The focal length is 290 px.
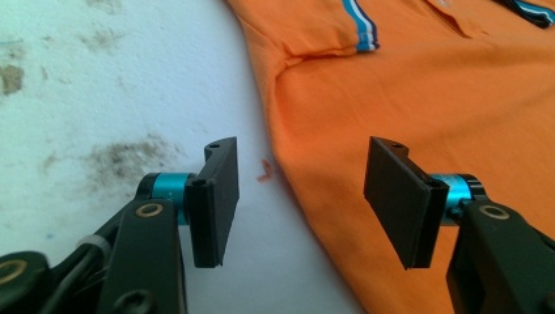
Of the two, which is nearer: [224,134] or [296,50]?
[224,134]

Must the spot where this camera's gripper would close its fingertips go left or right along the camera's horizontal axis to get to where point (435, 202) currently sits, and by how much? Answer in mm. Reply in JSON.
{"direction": "right", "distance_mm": 29}

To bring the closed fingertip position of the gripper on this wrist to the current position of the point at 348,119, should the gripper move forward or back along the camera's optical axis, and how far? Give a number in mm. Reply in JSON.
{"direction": "forward", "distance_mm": 38}

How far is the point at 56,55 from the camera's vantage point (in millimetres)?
130

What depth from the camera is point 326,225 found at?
0.322 feet

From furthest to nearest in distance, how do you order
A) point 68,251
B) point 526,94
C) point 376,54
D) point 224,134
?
1. point 526,94
2. point 376,54
3. point 224,134
4. point 68,251

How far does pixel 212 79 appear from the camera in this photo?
0.478ft

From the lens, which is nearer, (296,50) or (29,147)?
(29,147)

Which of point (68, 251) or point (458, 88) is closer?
point (68, 251)

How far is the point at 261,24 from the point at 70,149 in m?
0.12

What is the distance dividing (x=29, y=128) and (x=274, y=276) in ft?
0.36

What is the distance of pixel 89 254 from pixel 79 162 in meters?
0.06

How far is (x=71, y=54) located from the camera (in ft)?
0.43

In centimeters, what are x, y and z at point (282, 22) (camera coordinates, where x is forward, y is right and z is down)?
(17.6, 0.3, -8.4)

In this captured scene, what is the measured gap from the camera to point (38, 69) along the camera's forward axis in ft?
0.41

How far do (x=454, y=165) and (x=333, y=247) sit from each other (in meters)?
0.10

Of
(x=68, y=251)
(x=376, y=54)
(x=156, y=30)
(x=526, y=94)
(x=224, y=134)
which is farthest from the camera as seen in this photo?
(x=526, y=94)

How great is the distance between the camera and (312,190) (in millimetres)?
105

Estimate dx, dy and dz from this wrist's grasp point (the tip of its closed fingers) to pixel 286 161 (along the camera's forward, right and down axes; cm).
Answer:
(0.4, -0.6, 0.0)

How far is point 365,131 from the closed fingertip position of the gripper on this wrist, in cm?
5.3

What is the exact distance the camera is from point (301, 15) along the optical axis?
0.605ft

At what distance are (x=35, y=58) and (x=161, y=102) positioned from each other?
2.31 inches

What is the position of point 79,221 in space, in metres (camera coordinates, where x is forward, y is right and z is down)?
(0.096, -0.067, 0.022)

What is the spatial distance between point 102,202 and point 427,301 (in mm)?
117

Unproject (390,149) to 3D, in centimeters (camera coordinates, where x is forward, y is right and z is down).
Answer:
(9.0, 3.6, -0.2)

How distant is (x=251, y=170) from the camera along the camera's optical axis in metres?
0.12

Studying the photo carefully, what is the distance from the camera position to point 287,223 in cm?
11.4
